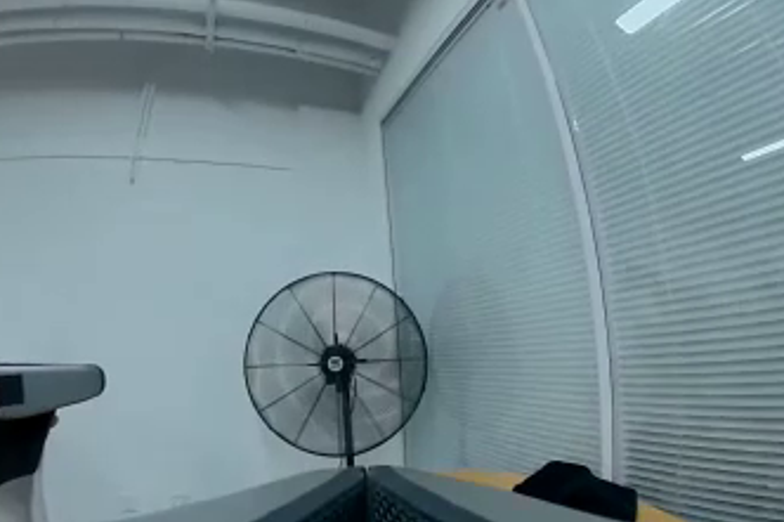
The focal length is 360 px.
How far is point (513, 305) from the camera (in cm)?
108.7
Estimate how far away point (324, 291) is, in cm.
148.3
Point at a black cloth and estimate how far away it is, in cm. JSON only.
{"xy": [560, 483], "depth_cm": 56.0}
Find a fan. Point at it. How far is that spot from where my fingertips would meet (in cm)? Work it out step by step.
Where the fingertips would meet: at (358, 451), depth ≈ 10.7 cm
Fan: at (336, 353), depth ≈ 144.2 cm
Ahead = object depth - fingertip depth = 144.2 - 10.7 = 133.5 cm
Right of the fingertips ≈ -17.6 cm
Down from the fingertips ≈ 23.3 cm
Distance = sqrt(ahead^2 + right^2 + down^2) = sqrt(133.5^2 + (-17.6)^2 + 23.3^2) = 136.7 cm
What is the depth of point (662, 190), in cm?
66.1
